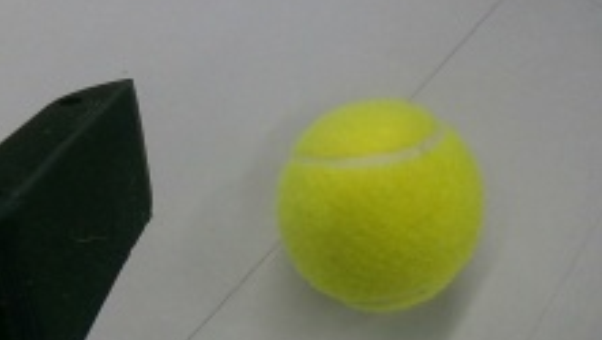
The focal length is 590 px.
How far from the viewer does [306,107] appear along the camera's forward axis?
0.825 ft

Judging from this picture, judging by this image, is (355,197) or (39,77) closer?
(355,197)

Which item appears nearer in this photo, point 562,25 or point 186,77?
point 186,77

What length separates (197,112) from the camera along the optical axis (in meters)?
0.248

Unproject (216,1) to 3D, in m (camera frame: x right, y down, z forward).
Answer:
(-0.039, -0.079, 0.280)

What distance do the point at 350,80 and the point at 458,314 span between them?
11.0 centimetres

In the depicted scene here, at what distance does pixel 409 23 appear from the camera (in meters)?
0.278

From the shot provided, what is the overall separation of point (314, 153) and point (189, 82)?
0.101m

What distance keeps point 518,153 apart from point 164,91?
15.1 centimetres

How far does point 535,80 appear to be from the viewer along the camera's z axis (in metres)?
0.263

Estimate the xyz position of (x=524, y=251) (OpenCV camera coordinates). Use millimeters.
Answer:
(86, 31, 220)

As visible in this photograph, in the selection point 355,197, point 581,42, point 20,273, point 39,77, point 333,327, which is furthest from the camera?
point 581,42

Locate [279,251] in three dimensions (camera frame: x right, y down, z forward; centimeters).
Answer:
(-0.7, 3.0, 21.9)

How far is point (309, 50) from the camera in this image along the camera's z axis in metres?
0.267

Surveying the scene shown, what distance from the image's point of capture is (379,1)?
284 millimetres

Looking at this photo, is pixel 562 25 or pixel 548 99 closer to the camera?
pixel 548 99

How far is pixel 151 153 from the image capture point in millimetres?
238

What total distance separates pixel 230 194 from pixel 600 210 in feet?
0.488

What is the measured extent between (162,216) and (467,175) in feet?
0.373

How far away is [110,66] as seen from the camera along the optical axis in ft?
0.850

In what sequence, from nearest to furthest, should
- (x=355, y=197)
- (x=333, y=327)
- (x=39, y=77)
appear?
(x=355, y=197)
(x=333, y=327)
(x=39, y=77)

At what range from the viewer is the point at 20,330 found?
0.072 meters
